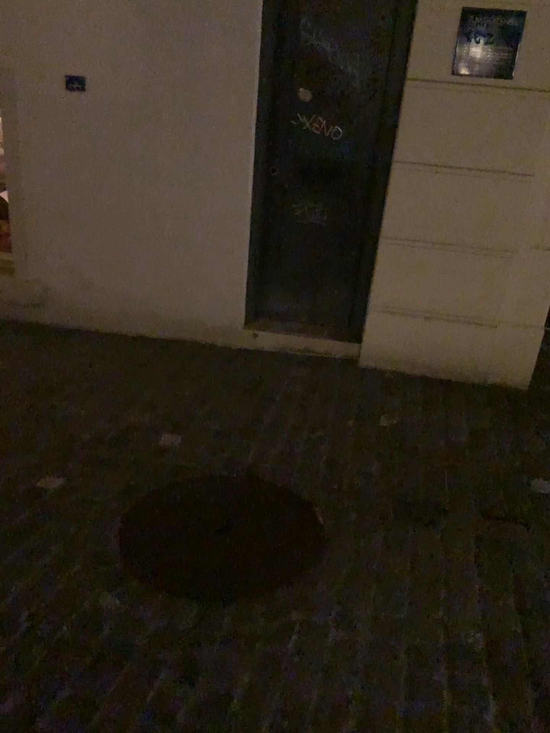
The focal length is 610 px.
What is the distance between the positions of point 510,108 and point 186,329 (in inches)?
81.6

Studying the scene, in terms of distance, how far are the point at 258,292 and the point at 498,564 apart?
7.00 feet

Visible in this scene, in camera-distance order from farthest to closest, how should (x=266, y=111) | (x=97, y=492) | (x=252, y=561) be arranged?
1. (x=266, y=111)
2. (x=97, y=492)
3. (x=252, y=561)

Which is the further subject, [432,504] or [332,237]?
[332,237]

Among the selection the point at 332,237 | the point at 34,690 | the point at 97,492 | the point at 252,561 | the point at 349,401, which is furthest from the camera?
the point at 332,237

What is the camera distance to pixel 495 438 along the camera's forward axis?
283 cm

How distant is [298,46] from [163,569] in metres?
2.67

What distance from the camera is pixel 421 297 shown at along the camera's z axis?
3287mm

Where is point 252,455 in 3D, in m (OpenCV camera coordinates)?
(-0.09, 0.41, 2.60)

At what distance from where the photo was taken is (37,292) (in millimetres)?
3783

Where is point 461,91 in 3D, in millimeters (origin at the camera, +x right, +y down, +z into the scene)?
(881, -1255, 2873)

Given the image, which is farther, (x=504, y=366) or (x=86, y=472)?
(x=504, y=366)

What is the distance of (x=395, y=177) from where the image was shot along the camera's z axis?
3.07 meters

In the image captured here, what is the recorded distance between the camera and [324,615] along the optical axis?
1761 millimetres

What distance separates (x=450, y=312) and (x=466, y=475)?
1.05m

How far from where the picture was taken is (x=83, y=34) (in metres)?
3.15

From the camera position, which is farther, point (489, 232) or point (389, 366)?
point (389, 366)

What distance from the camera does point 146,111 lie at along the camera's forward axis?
3.23m

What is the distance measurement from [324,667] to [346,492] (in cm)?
86

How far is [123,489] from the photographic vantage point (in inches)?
91.2

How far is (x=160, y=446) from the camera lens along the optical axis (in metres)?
2.62

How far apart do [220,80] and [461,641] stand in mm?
2729

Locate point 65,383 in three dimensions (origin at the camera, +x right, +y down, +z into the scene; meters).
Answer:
(-1.06, 0.13, 3.10)
